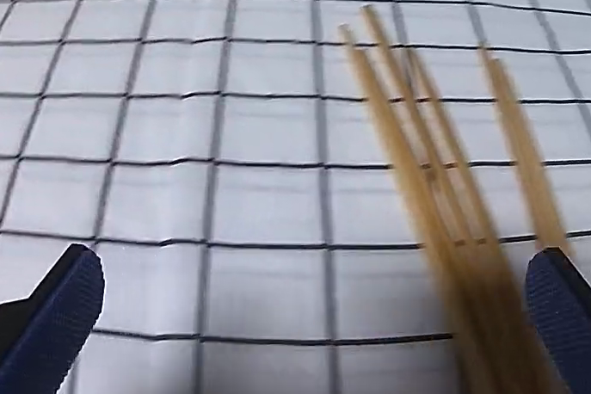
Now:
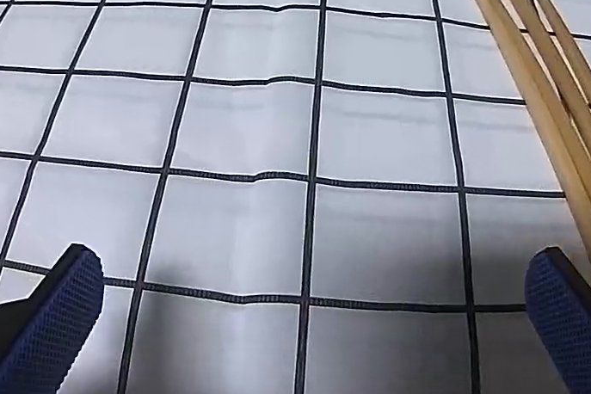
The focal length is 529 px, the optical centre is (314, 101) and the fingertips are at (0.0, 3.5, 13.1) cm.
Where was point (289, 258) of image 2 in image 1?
[189, 306]
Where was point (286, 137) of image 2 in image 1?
[188, 209]
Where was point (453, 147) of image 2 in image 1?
[324, 212]
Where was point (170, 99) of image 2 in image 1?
[99, 180]
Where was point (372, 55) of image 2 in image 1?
[261, 134]
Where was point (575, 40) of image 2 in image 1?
[445, 105]
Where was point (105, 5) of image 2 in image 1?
[45, 96]
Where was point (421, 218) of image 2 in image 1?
[297, 272]
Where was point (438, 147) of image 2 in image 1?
[312, 212]
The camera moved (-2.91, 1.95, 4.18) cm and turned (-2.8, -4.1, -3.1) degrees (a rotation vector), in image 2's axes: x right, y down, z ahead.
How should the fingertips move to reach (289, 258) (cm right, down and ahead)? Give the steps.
Same point in image 1: (189, 306)
Lens distortion: too large to triangulate
Depth ≈ 14.5 cm
Right of the camera = (x - centre x) · depth / focal length = (289 - 314) · 14.5 / 529 = -0.7 cm
Down from the camera = (y - centre y) · depth / focal length = (258 - 101) · 14.5 / 529 = 4.3 cm
Offset = (right, down, depth) - fingertips = (-0.7, 4.3, 14.5) - (0.0, 3.5, 13.1) = (-0.7, 0.8, 1.4) cm
If I closed now, would that point be between the fingertips? maybe
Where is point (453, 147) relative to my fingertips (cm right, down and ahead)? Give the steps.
Same point in image 1: (324, 212)
Lens distortion: small
Without the rotation = (324, 212) rotated by (2.8, 4.1, 3.1) degrees = (356, 187)
Shift in x = 356 - 453 = -97 px
Pixels from centre = 356 - 314 = 42 px
Depth = (focal length · move right - pixels from centre · move ahead) / shift = (529 · (-2.91) - 42 · 4.18) / (-97) = (-1539.39 - 175.56) / (-97) = -1714.95 / (-97) = 17.7 cm
Right of the camera ≈ 4.8 cm
Down from the camera ≈ 1.6 cm
Offset = (right, down, depth) - fingertips = (4.8, 1.6, 17.7) - (0.0, 3.5, 13.1) = (4.8, -1.9, 4.6) cm
If I closed now, would that point be between the fingertips? no
